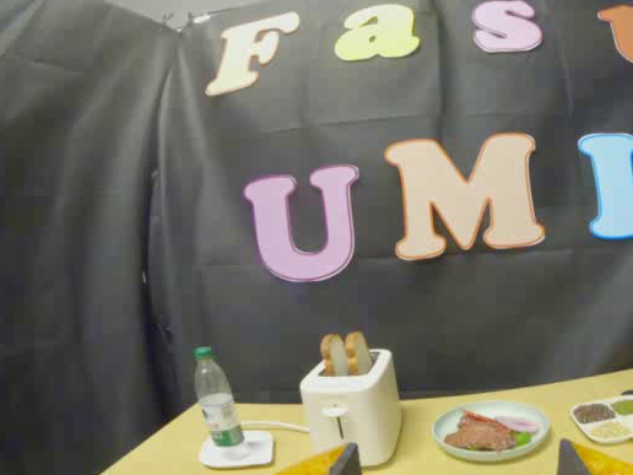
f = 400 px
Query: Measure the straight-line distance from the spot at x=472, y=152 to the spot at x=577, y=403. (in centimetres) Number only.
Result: 68.9
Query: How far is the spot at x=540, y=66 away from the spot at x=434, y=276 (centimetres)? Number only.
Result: 69.4
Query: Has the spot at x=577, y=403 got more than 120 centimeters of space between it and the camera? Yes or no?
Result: no
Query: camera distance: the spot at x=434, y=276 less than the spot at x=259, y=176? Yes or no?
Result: yes
